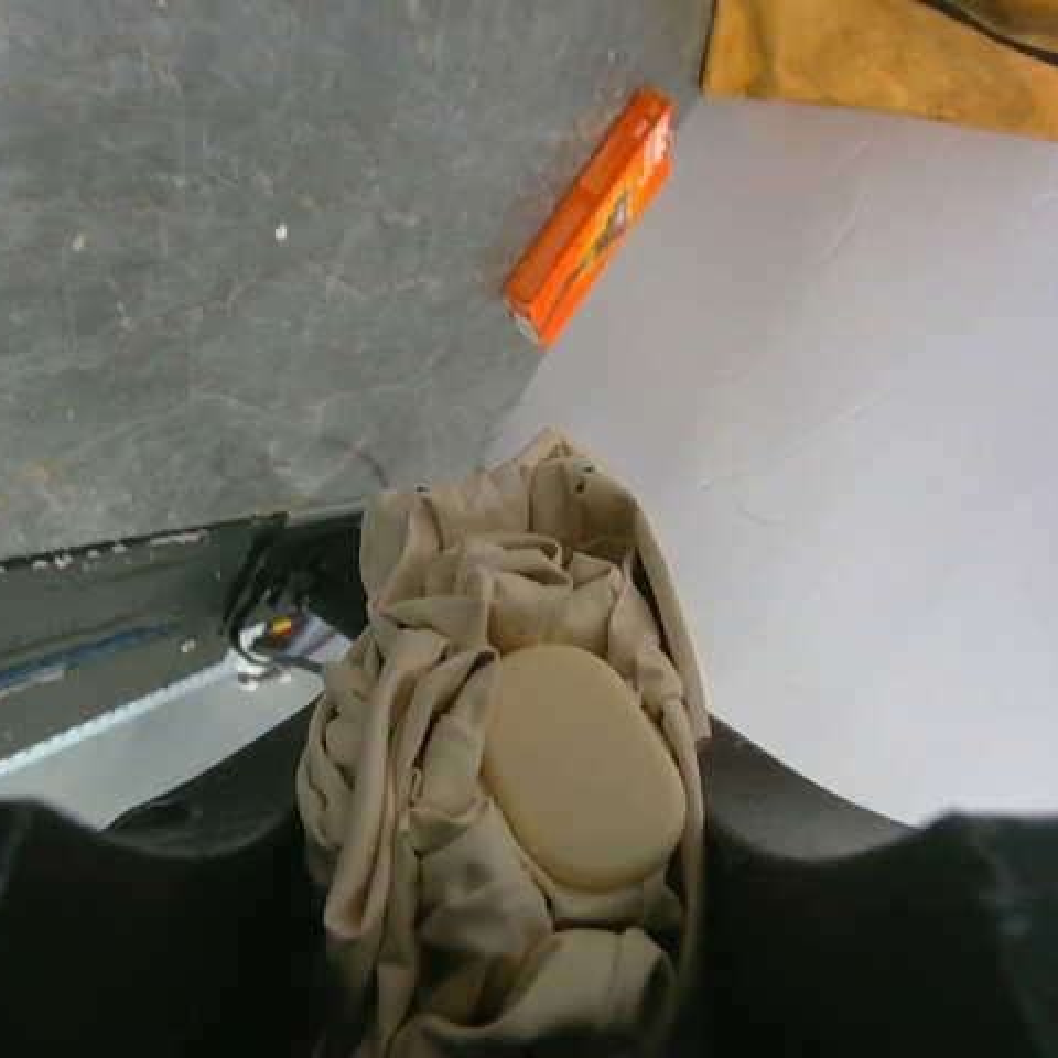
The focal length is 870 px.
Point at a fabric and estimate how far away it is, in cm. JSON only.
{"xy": [461, 953], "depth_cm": 7.5}
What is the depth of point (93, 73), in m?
0.234
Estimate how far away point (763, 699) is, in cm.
81.8
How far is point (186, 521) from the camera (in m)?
0.418
